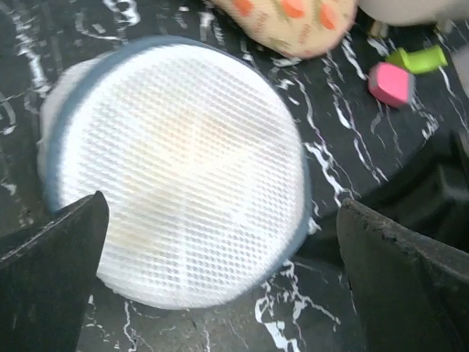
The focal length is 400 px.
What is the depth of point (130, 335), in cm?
30.6
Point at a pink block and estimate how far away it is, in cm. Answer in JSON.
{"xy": [392, 81], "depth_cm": 46.0}
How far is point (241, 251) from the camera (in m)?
0.242
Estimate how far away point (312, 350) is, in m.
0.358
